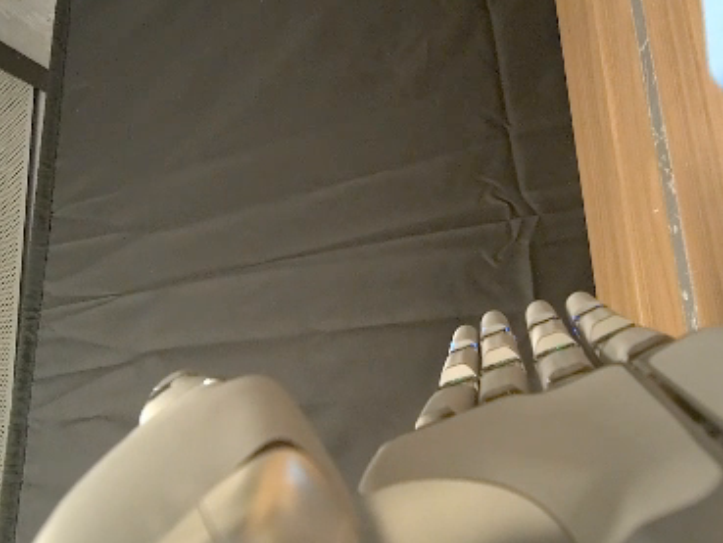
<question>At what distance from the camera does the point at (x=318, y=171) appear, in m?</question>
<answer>0.655 metres.</answer>
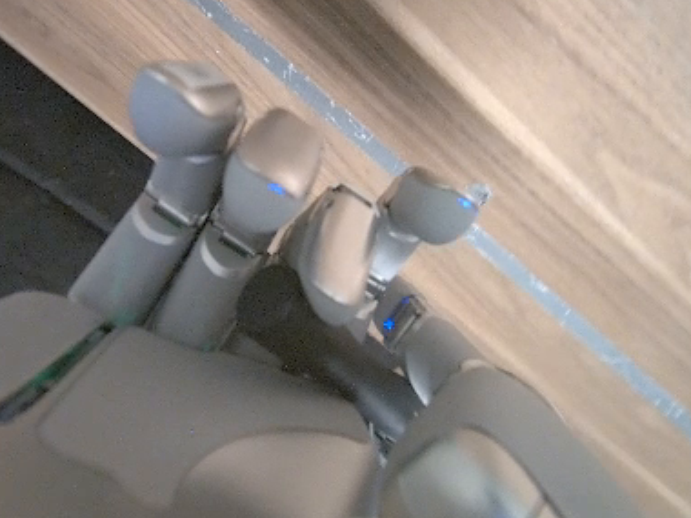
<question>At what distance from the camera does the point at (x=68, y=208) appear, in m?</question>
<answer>0.423 metres.</answer>
